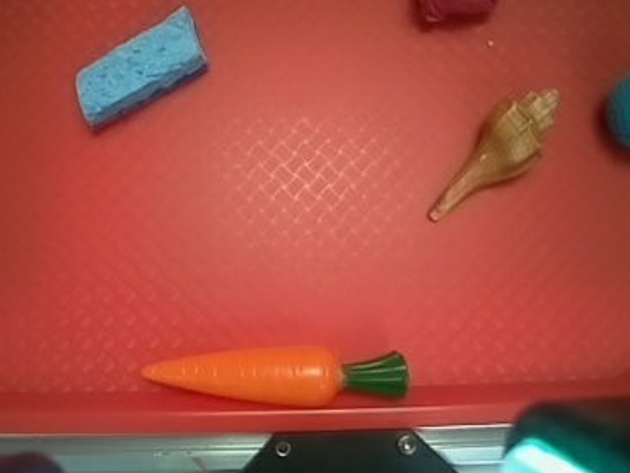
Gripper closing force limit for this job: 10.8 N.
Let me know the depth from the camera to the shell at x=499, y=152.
267 mm.
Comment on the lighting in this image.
The light is fairly soft and dim toward the corners, with a patch of glare on the textured red surface near the middle.
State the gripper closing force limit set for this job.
The gripper closing force limit is 10.8 N.
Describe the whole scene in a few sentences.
A red surface with a woven-looking texture holds a blue sponge at the upper left, a tan spiral shell at the upper right and an orange carrot with a green top near the bottom. A dark red object and a round teal object are cut off by the top and right edges. Along the bottom are a raised red rim, a metal rail and a black bracket, with blurry dark shapes in the two lower corners.
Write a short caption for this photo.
A carrot, a shell and a blue sponge lie spread out on a textured red tray.
